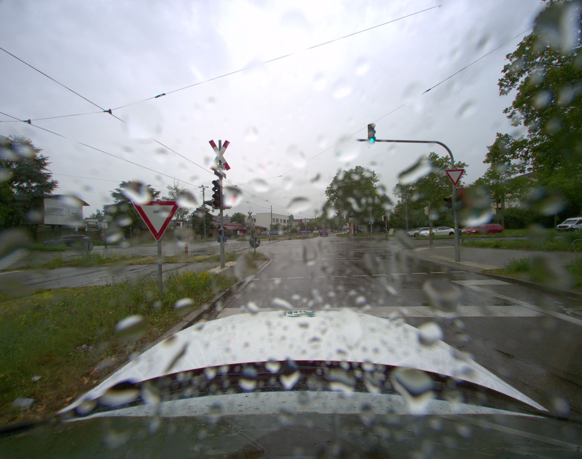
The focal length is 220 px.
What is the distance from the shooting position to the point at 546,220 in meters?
50.8

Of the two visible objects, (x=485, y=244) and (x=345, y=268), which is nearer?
(x=345, y=268)

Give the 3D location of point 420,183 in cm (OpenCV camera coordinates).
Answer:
(2276, -805, 3954)

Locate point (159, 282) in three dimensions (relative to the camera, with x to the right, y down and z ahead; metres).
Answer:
(-3.70, 1.48, 5.95)

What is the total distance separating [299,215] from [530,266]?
99.4ft

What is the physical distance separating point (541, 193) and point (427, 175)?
938 inches

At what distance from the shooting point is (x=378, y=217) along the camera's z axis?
5885 cm

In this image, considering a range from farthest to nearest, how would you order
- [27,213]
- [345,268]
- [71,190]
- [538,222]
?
[538,222] > [27,213] > [345,268] > [71,190]

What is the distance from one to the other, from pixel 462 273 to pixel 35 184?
62.0m

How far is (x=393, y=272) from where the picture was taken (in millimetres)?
7369

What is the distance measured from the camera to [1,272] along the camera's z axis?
942 cm

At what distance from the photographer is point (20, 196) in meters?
34.9

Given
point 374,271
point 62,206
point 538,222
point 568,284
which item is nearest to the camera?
point 568,284

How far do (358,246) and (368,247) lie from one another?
148 centimetres

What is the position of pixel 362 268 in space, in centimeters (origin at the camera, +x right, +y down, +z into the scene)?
(253, 150, 819)

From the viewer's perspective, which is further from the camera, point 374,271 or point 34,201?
point 34,201

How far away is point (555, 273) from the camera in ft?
18.6

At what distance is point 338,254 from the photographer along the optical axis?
41.7 ft

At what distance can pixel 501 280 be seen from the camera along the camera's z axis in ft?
20.1

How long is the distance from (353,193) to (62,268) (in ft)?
177

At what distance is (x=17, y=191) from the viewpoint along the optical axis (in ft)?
111

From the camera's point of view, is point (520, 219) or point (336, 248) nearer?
point (336, 248)

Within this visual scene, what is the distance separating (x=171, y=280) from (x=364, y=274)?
5.86 meters
